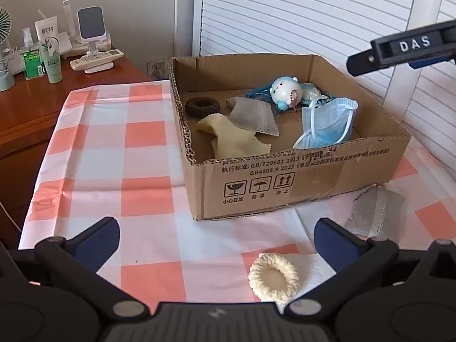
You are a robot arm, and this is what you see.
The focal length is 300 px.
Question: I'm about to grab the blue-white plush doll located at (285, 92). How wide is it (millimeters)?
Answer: 46 mm

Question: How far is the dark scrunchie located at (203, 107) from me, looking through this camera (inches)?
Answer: 16.6 in

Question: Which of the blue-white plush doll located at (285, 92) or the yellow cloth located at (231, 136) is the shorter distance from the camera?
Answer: the yellow cloth

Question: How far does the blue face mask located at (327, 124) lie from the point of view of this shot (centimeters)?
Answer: 30.2 cm

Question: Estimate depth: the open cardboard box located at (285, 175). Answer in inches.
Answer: 10.7 in

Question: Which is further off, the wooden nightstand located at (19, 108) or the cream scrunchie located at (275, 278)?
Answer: the wooden nightstand

